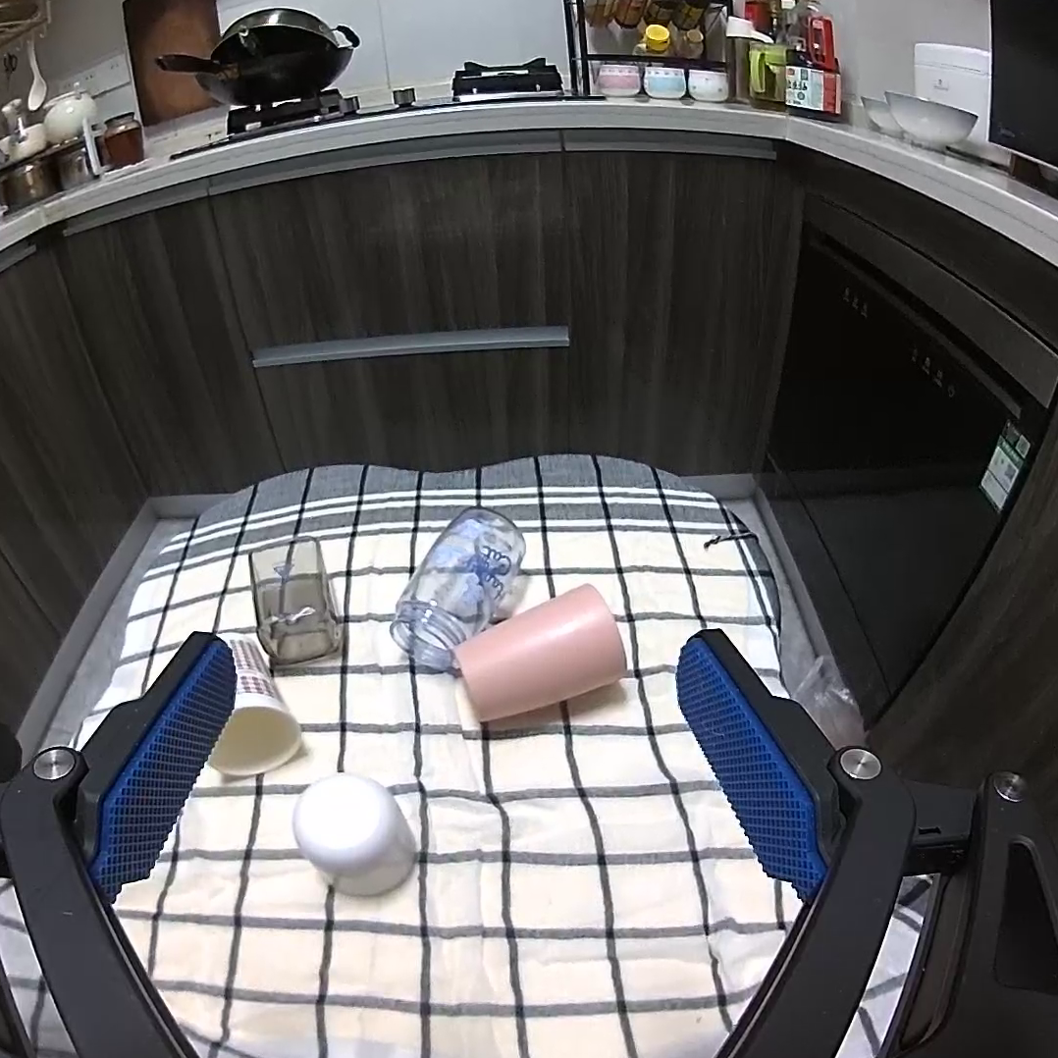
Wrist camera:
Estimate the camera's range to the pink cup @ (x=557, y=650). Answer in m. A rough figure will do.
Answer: ~0.38m
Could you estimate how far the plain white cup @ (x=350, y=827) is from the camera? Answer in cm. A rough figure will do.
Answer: ~29cm
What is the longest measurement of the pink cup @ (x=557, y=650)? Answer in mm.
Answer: ~107mm
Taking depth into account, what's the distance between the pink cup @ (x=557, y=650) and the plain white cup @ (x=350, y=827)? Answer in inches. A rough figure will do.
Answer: ~7in
